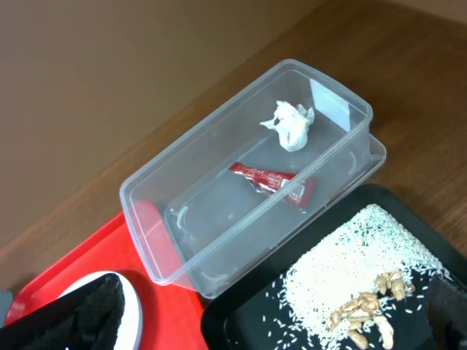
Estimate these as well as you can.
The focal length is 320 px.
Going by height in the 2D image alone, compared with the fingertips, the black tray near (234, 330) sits lower.
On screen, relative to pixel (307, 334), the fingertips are higher.
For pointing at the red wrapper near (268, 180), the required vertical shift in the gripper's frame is down.
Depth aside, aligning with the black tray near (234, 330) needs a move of 4.8 cm to the left and 25.6 cm down.
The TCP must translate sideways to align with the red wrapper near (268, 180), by 1.1 cm to the left.
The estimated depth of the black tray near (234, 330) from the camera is 37.8 cm.
